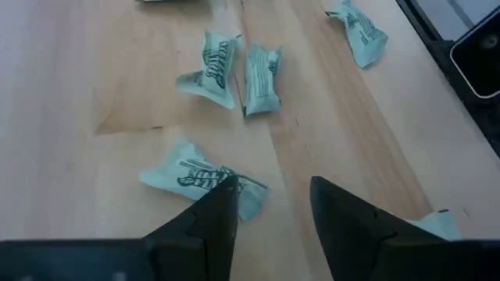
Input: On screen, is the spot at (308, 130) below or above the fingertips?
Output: above
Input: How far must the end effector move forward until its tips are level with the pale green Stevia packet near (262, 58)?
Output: 0.059 m
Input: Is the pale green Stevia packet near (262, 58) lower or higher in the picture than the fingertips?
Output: higher
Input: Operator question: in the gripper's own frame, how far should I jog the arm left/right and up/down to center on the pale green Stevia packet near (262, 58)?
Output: 0.004 m left / 0.051 m up
